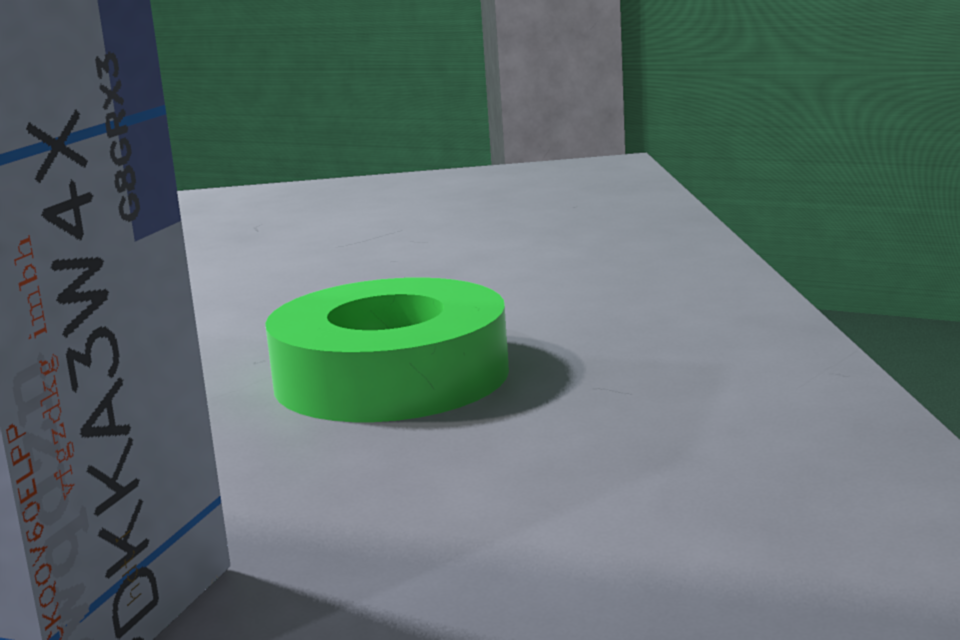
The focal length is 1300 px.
Which would the camera see as farther away: the spot at <233, 555> or the spot at <216, 412>?
Looking at the spot at <233, 555> and the spot at <216, 412>, the one further back is the spot at <216, 412>.
How far does the spot at <205, 572> sit from the spot at <205, 410>? [metres]
The distance separating the spot at <205, 410> and the spot at <205, 572> is roughly 0.032 m.
Need depth of the spot at <205, 410> from the camera. [metres]
Looking through the camera, the spot at <205, 410> is about 0.249 m away.
distance camera the spot at <938, 553>
[metres]
The camera is separated from the spot at <938, 553> by 0.248 m.
In terms of depth, which comes first from the camera: the spot at <791, 353> or the spot at <205, 572>?
Checking the spot at <791, 353> against the spot at <205, 572>, the one with less depth is the spot at <205, 572>.
Guess how far the spot at <3, 455> is from the lens. [metres]
The spot at <3, 455> is at a depth of 0.197 m.
Distance of the spot at <938, 553> relative to the spot at <233, 555>? [metres]
The estimated distance from the spot at <938, 553> to the spot at <233, 555> is 0.139 m.
